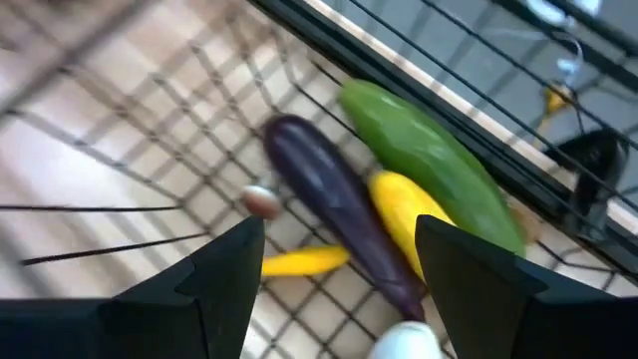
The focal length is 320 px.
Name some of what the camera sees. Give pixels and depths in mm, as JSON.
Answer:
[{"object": "purple eggplant", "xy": [334, 203], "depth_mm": 204}]

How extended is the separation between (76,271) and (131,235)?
0.143ft

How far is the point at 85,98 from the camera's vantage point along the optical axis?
0.262 meters

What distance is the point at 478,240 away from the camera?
0.084m

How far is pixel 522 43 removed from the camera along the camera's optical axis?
121.8cm

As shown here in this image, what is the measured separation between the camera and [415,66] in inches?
10.15

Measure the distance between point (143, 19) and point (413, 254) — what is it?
0.292 metres

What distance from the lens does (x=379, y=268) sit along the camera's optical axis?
0.660 feet

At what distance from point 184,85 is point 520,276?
0.874 feet

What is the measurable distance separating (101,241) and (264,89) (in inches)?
6.54

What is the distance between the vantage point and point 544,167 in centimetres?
23.4

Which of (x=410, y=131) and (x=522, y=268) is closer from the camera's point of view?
(x=522, y=268)

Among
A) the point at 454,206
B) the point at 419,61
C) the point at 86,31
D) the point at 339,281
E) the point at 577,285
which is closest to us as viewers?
the point at 577,285

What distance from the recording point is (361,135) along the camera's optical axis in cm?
22.8

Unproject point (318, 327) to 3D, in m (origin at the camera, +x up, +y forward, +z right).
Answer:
(-0.101, 0.217, 0.000)

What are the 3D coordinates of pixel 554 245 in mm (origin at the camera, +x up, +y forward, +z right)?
(-49, 230, 170)

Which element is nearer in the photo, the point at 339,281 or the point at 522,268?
the point at 522,268

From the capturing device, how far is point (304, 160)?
208 mm
